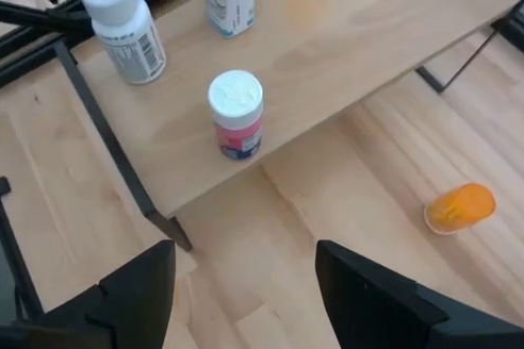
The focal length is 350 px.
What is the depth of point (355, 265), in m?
0.084
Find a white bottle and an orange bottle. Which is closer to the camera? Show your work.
White bottle: pixel (124, 26), depth ~ 27.7 cm
Orange bottle: pixel (467, 205), depth ~ 35.0 cm
Compare the depths: 27.7 < 35.0
Closer: white bottle
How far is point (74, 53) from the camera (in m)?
0.551
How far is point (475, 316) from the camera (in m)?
0.060
